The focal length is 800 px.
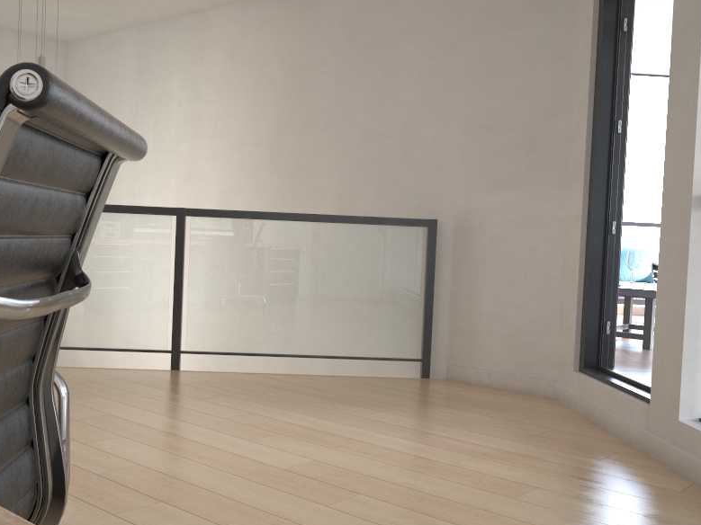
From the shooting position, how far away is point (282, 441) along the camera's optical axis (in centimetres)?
332

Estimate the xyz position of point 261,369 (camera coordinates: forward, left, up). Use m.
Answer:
(6.13, 0.69, -0.83)

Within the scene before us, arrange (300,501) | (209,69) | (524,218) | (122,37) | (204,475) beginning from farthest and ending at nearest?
(122,37), (209,69), (524,218), (204,475), (300,501)

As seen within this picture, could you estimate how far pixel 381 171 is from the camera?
5391 mm

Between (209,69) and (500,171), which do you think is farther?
(209,69)

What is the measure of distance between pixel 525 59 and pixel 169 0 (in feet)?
10.2

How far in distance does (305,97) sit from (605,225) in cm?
253

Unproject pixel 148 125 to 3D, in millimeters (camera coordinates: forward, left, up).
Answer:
(7090, 1807, 1224)

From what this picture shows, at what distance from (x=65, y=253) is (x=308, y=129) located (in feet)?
16.1

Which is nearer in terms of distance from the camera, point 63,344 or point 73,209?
point 73,209

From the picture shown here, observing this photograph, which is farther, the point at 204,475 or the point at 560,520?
the point at 204,475

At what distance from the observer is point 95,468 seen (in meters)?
2.82

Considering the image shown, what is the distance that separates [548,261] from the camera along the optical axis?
4604 millimetres

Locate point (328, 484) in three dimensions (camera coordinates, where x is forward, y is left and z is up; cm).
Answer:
(277, 8, -78)

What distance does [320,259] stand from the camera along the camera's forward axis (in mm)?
4966

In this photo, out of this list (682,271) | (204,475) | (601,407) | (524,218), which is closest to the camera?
(204,475)

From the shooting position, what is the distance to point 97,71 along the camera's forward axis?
300 inches

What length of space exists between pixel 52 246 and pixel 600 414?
11.2 feet

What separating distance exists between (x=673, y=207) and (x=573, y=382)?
52.9 inches

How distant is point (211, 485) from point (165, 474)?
0.21 metres

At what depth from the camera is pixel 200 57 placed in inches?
261

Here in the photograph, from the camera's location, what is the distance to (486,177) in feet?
16.0

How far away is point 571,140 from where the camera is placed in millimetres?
4494
